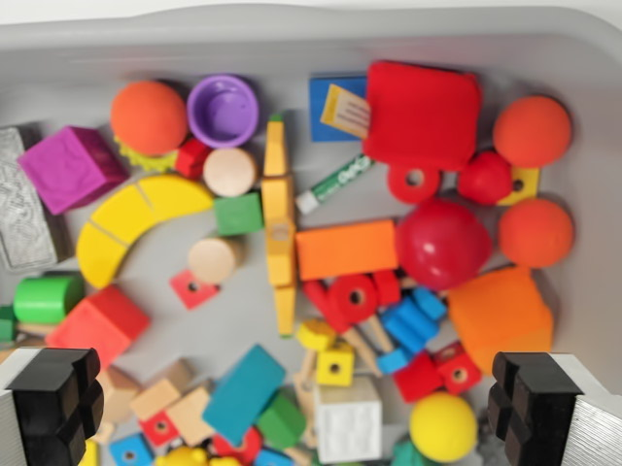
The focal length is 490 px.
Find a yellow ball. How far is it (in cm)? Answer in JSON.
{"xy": [442, 425], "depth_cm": 44.7}
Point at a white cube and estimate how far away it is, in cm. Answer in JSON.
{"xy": [348, 419], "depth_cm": 44.4}
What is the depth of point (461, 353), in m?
0.464
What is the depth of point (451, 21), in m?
0.319
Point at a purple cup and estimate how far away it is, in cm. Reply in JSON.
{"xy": [224, 110], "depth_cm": 43.9}
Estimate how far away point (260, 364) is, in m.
0.482
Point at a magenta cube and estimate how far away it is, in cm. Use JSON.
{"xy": [73, 167], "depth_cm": 41.1}
